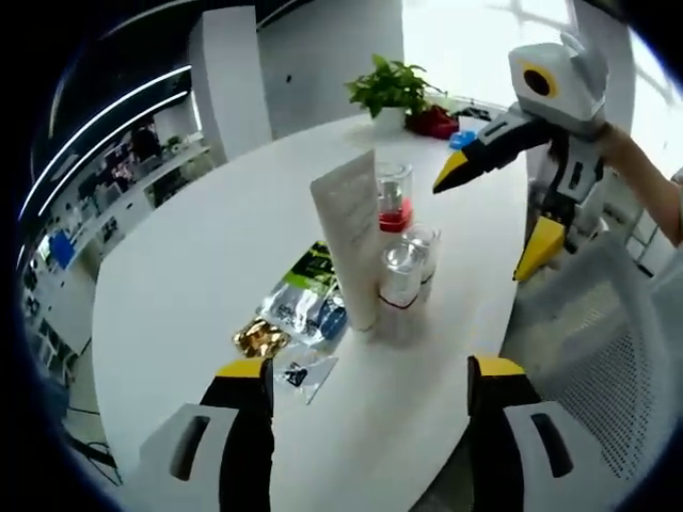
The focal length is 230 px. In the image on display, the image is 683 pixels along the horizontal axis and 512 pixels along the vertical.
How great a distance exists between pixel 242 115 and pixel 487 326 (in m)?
2.84

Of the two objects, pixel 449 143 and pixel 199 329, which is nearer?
pixel 199 329

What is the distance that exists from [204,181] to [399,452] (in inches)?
40.81

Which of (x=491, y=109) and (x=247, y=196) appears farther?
(x=491, y=109)

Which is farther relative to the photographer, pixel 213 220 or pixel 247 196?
pixel 247 196

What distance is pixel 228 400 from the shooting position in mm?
65

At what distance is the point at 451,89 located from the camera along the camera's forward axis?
150.0cm

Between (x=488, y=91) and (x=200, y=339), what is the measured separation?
236.0 cm

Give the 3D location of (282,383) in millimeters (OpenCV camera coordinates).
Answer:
(-88, 129, 206)

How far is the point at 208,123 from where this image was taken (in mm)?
1716

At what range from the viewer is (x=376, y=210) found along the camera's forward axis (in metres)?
0.15

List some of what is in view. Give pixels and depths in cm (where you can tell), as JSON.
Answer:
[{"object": "round white table", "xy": [192, 267], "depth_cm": 35.0}, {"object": "gold packet", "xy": [259, 339], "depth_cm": 24.4}, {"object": "mesh chair", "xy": [598, 352]}, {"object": "potted plant", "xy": [390, 91], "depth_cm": 68.4}, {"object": "white tube", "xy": [350, 240], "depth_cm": 13.6}, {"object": "small clear packet", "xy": [304, 373]}]

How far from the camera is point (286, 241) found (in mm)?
374

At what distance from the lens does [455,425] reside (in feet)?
0.54

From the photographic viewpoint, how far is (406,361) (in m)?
0.22

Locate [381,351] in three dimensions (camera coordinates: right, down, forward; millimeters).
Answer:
(19, 95, 230)

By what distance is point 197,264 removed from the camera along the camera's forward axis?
1.164 feet

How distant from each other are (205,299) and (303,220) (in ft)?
0.76
